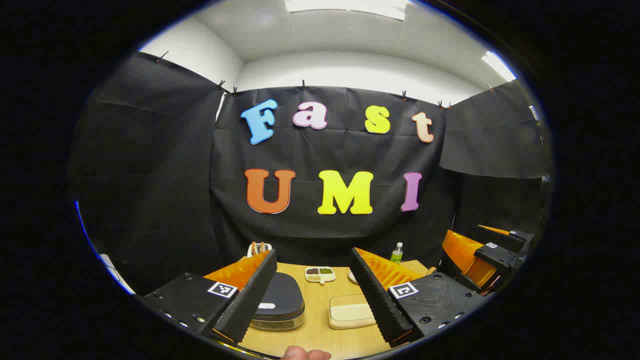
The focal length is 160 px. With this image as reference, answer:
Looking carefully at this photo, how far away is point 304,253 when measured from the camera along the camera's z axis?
0.876 metres

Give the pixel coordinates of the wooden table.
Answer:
(320, 330)

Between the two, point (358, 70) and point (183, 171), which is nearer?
point (183, 171)

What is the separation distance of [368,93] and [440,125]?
59.1 cm

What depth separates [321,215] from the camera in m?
0.915

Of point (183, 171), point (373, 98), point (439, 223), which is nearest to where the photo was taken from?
point (183, 171)

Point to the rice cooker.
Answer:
(277, 302)

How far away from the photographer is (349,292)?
1.711 feet

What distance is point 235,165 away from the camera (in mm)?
927

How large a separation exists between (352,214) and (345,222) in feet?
0.224

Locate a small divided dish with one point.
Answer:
[320, 273]

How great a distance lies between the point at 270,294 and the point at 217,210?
2.630 ft

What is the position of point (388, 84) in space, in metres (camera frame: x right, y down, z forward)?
(0.575, -0.914, 0.987)

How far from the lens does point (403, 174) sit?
0.905 metres

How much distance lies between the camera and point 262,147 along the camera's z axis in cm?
94.6

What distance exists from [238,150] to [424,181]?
123.1 cm

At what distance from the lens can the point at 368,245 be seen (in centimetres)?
89.9

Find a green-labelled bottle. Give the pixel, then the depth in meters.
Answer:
[396,253], 0.647 meters

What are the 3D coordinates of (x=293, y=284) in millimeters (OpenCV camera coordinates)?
(-79, 357, 388)

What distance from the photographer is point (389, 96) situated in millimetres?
928

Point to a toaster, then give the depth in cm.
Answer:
(259, 248), 69.9 cm

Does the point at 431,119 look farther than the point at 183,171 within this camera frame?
Yes
